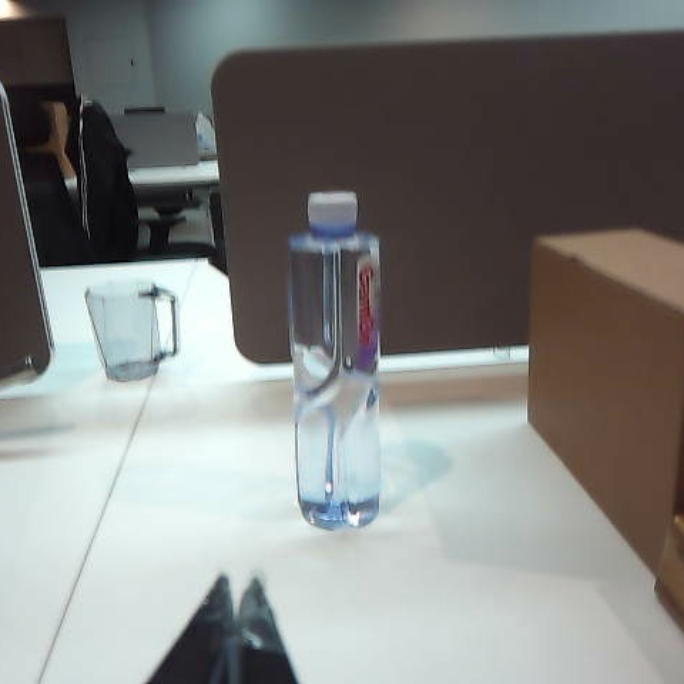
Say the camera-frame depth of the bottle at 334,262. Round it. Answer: It's 41 cm away.
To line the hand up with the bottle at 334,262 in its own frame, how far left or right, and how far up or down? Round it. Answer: Go 3 cm to the right and 7 cm down.
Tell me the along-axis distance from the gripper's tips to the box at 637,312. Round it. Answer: Approximately 30 cm.
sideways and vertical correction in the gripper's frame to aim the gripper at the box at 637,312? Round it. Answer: The in-plane displacement from the gripper axis to the box at 637,312 amounts to 22 cm to the right and 10 cm down.
